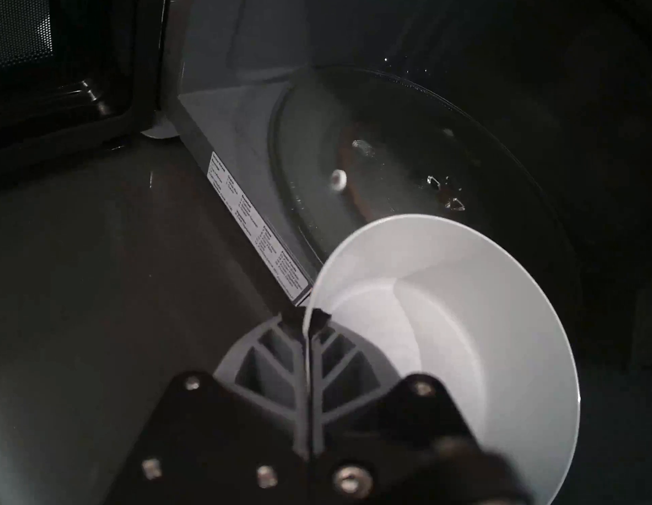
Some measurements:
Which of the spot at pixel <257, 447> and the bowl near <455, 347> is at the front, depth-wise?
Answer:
The spot at pixel <257, 447> is nearer.
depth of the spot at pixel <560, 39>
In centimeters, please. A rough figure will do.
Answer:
About 30 centimeters from the camera.
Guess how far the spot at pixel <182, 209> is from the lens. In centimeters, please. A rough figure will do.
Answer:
The depth is 23 centimeters.
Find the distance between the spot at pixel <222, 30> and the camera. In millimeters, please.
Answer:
The depth is 208 millimeters.
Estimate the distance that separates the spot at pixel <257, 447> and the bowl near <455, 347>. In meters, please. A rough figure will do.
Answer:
I'd say 0.14 meters.
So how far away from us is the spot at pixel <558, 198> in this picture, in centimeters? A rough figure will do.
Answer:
The depth is 37 centimeters.
